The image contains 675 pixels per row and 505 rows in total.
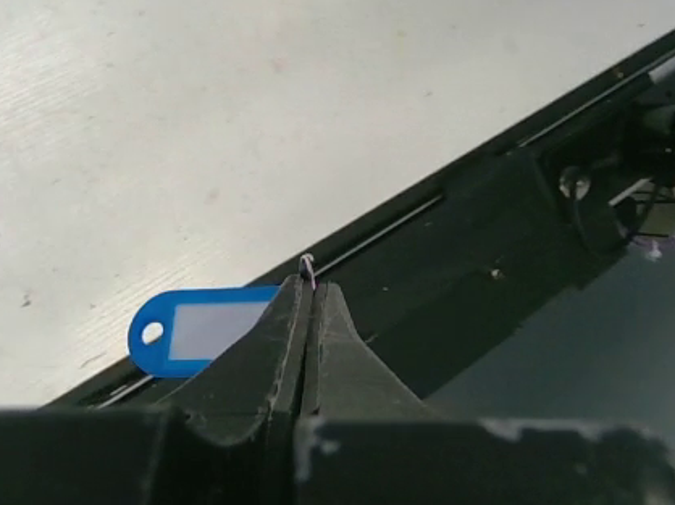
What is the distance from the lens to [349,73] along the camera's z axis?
46.2cm

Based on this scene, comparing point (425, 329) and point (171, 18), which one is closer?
point (171, 18)

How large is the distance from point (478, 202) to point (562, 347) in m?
0.162

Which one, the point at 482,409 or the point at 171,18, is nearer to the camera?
the point at 171,18

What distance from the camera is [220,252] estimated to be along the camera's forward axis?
0.444m

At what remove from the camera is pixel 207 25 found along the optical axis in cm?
42.0

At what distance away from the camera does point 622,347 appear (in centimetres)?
59.8

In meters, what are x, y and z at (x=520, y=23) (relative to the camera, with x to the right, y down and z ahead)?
(0.150, -0.188, 0.510)

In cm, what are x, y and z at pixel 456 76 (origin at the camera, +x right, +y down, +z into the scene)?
(9.4, -13.9, 49.5)

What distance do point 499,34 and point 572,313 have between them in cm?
25.2

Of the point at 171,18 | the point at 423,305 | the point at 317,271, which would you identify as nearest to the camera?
the point at 171,18

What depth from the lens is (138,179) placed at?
1.369ft

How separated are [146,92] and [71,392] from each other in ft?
0.669

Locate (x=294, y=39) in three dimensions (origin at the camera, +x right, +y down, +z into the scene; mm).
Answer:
(-30, -151, 443)

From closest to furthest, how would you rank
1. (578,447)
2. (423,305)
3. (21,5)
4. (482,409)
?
1. (578,447)
2. (21,5)
3. (423,305)
4. (482,409)

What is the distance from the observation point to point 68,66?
393mm

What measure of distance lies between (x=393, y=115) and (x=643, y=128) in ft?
0.716

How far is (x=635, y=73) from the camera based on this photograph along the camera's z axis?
56.0 centimetres

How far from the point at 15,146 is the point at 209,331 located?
30.5cm

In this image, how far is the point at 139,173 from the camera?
1.369 feet

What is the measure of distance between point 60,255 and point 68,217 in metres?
0.025

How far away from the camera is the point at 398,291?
1.632 feet
